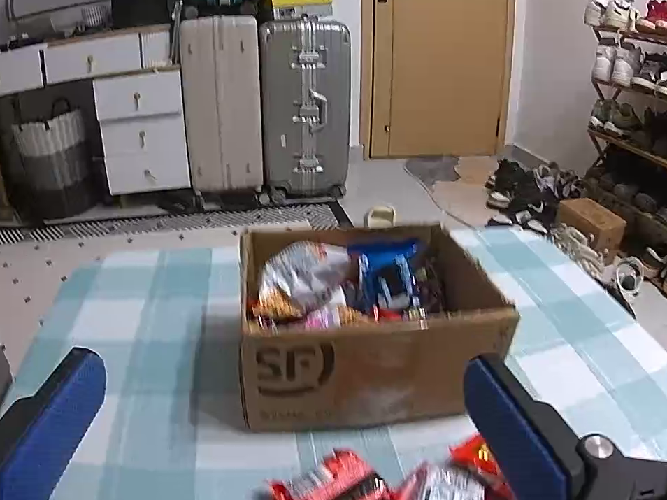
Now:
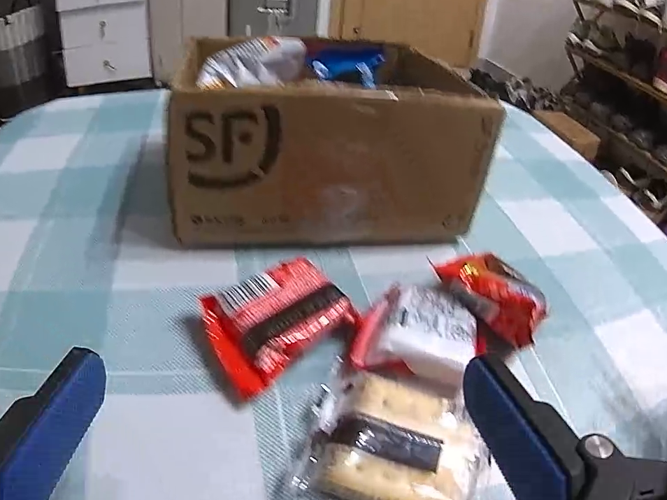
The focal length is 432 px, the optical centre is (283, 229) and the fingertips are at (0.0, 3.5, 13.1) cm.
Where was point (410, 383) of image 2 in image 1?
out of view
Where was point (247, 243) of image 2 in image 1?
[306, 427]
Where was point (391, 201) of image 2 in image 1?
[423, 392]
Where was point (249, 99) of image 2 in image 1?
[308, 340]
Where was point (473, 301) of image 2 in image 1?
[483, 477]
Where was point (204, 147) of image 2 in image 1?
[272, 370]
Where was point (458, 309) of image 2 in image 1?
[471, 483]
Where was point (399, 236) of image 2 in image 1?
[430, 413]
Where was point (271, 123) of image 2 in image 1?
[326, 354]
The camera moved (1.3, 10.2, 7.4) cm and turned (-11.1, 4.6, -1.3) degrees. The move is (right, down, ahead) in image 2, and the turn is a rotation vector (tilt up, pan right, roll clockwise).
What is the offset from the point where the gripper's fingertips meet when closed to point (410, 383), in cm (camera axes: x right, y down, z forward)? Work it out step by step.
Same point in image 1: out of view, so can't triangulate
Depth by eye ~ 21.0 cm
Right of the camera ~ 6.7 cm
Down from the camera ~ 8.1 cm
Offset = (right, down, depth) - fingertips = (6.7, 8.1, 21.0) - (0.0, 3.5, 13.1) = (6.7, 4.6, 7.9) cm
Between the fingers? no
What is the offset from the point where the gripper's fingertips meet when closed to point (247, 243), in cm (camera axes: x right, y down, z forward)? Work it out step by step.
Same point in image 1: (306, 427)
Lens distortion: too large to triangulate
Depth by eye ~ 34.4 cm
Right of the camera = (x - centre x) * depth / focal length = (247 - 283) * 34.4 / 432 = -2.9 cm
Down from the camera = (y - centre y) * depth / focal length = (243 - 229) * 34.4 / 432 = 1.1 cm
Offset = (right, down, depth) - fingertips = (-2.9, 1.1, 34.4) - (0.0, 3.5, 13.1) = (-2.9, -2.4, 21.3) cm
Between the fingers? no
